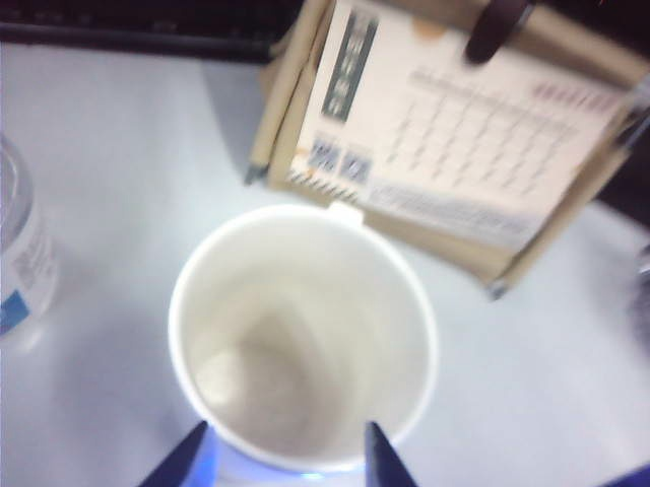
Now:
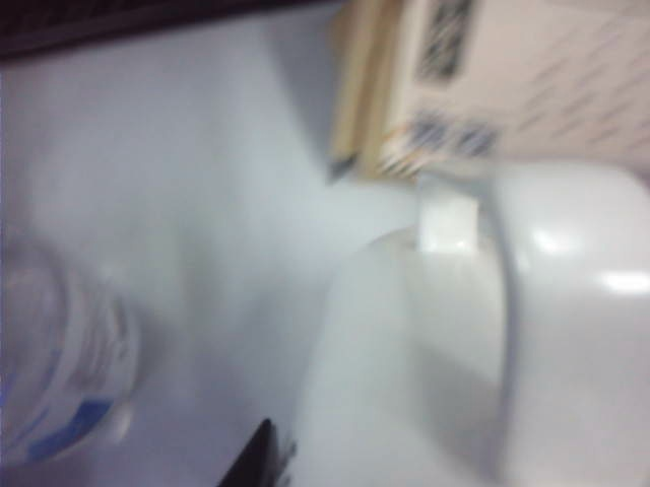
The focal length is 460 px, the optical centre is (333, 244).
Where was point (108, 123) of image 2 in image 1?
[61, 105]
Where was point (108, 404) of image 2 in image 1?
[27, 311]
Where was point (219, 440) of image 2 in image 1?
[121, 362]
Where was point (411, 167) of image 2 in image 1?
[311, 179]
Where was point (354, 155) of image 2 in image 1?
[269, 165]
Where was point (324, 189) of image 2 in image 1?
[239, 190]
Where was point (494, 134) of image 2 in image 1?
[367, 164]
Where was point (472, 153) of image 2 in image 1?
[352, 177]
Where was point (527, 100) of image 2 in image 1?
[389, 143]
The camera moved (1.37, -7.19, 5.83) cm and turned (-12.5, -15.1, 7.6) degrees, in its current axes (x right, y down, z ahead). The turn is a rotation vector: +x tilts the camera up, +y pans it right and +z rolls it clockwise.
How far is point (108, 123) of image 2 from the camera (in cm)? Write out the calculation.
In image 1: (61, 105)
Lens distortion: small
Corrected for the turn = (61, 105) rotated by (12.5, 15.1, -7.6) degrees = (170, 40)
Disparity in y = 40 − 123 = -83 px
Pixels from centre = 40 − 244 = -204 px
Depth = (focal length × move down − pixels from centre × move ahead) / disparity = (460 × (-7.19) − (-204) × 5.83) / (-83) = (-3307.4 − (-1189.32)) / (-83) = -2118.08 / (-83) = 25.5 cm
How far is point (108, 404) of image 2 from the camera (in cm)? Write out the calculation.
In image 1: (27, 311)
Lens distortion: small
Corrected for the turn = (27, 311) rotated by (12.5, 15.1, -7.6) degrees = (185, 235)
Disparity in y = 235 − 404 = -169 px
Pixels from centre = 235 − 244 = -9 px
Depth = (focal length × move down − pixels from centre × move ahead) / disparity = (460 × (-7.19) − (-9) × 5.83) / (-169) = (-3307.4 − (-52.47)) / (-169) = -3254.93 / (-169) = 19.3 cm
